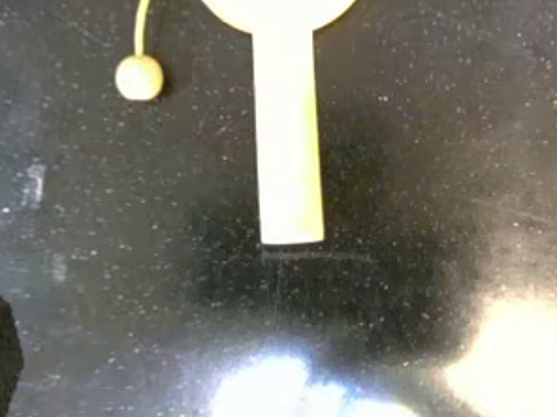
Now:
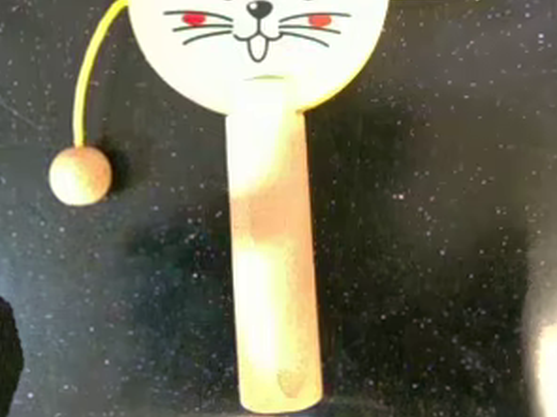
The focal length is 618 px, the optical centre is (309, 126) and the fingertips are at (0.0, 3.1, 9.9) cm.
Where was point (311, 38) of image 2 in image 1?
out of view
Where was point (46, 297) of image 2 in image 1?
[107, 176]
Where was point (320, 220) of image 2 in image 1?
[323, 117]
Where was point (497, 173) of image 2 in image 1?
[458, 81]
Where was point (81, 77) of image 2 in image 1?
[142, 2]
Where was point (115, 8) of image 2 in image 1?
out of view
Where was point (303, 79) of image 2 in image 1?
[312, 4]
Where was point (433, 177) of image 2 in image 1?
[410, 84]
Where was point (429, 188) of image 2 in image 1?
[407, 92]
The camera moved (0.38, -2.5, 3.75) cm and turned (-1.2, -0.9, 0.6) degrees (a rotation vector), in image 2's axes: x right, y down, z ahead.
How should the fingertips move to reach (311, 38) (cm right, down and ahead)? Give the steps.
In image 1: out of view, so can't triangulate
Estimated depth ≈ 11.5 cm
Right of the camera = (x - centre x) × depth / focal length = (311 - 309) × 11.5 / 618 = 0.0 cm
Down from the camera = (y - centre y) × depth / focal length = (38 - 126) × 11.5 / 618 = -1.6 cm
Offset = (right, down, depth) - fingertips = (0.0, -1.6, 11.5) - (0.0, 3.1, 9.9) = (0.0, -4.7, 1.6) cm
Is that point where the fingertips would close? no
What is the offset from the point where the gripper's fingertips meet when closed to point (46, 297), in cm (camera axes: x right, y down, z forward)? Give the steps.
In image 1: (107, 176)
Lens distortion: small
Corrected for the turn = (107, 176) rotated by (1.2, 0.9, -0.6) degrees = (118, 165)
Parallax in y = 165 - 297 = -132 px
Pixels from centre = 165 - 126 = 39 px
Depth = (focal length × move down - pixels from centre × move ahead) / parallax = (618 × (-2.5) - 39 × 3.75) / (-132) = (-1545 - 146.25) / (-132) = -1691.25 / (-132) = 12.8 cm
Right of the camera = (x - centre x) × depth / focal length = (46 - 309) × 12.8 / 618 = -5.4 cm
Down from the camera = (y - centre y) × depth / focal length = (297 - 126) × 12.8 / 618 = 3.5 cm
Offset = (right, down, depth) - fingertips = (-5.4, 3.5, 12.8) - (0.0, 3.1, 9.9) = (-5.4, 0.4, 2.9) cm
Is that point where the fingertips would close? no
